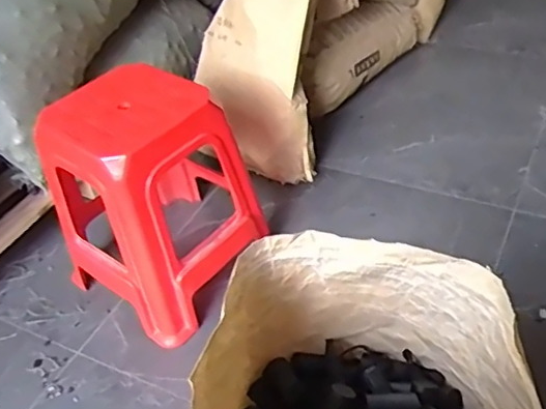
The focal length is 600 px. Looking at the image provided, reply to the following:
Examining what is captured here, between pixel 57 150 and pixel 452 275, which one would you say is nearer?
pixel 452 275

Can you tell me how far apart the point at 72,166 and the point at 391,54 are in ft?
4.422

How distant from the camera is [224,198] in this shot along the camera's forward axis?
186.8 centimetres

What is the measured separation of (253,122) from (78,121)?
21.49 inches

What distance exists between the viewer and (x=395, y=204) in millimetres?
1741

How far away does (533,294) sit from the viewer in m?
1.366

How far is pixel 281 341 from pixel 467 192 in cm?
111.6

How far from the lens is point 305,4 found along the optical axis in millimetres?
1638

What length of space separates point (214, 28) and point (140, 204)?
2.529 ft

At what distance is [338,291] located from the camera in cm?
72.5

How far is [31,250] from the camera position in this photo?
173.0 cm

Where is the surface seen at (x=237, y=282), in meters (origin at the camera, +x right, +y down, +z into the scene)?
(-0.039, 0.085, 0.657)

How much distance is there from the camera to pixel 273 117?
1.671m

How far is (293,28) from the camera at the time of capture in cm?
162.5

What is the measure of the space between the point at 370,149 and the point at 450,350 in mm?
1262

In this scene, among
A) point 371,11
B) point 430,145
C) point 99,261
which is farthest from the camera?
point 371,11

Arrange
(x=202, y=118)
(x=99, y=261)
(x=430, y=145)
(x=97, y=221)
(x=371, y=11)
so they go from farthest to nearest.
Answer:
1. (x=371, y=11)
2. (x=430, y=145)
3. (x=97, y=221)
4. (x=99, y=261)
5. (x=202, y=118)

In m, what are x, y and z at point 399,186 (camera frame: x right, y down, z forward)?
(0.380, -0.053, 1.784)

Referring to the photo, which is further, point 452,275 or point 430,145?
point 430,145

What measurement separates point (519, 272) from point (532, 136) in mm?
629

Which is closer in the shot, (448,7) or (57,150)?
(57,150)

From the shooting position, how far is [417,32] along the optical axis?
2392 mm

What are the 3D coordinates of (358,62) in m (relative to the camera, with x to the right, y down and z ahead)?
(0.297, -0.490, 2.061)
